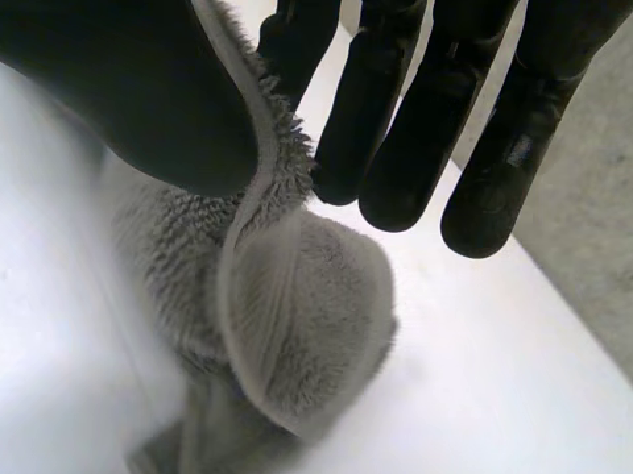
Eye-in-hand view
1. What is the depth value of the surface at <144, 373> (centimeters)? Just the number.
24.3
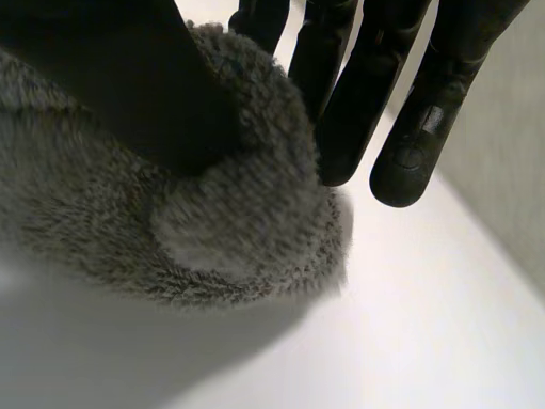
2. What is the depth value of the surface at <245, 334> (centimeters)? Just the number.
19.0
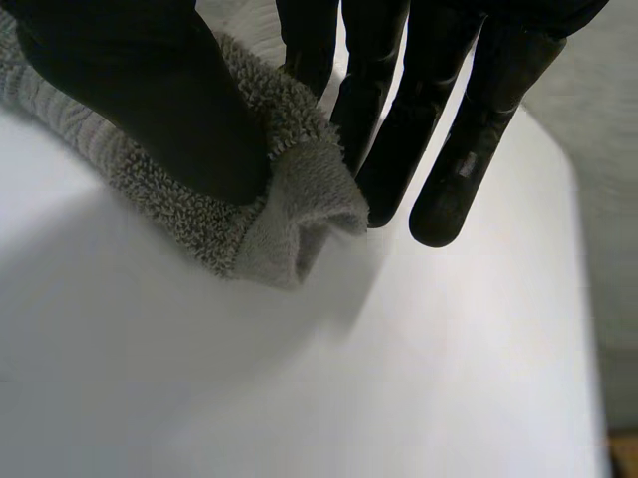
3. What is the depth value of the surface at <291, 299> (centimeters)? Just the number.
15.5
